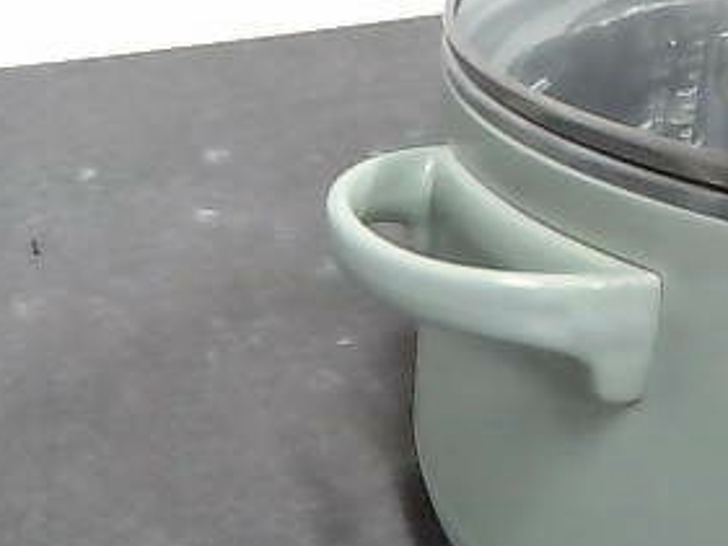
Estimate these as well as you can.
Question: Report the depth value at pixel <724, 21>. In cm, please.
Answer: 35.1

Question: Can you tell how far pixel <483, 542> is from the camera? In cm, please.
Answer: 26.1

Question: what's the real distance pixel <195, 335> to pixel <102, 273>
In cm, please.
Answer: 6.8

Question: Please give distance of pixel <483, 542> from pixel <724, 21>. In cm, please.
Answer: 17.3

